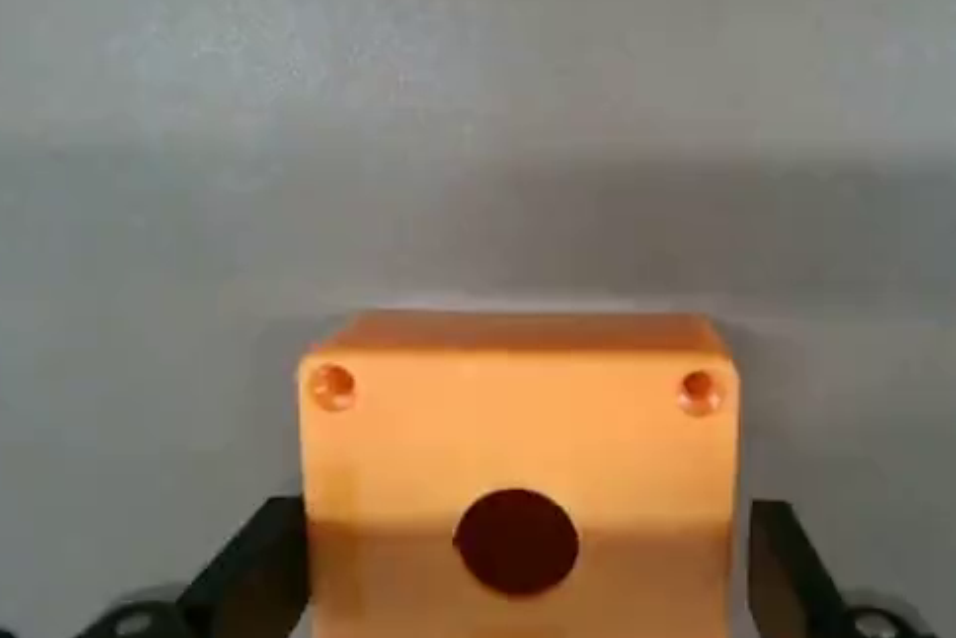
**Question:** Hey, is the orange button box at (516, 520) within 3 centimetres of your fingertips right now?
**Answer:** Yes.

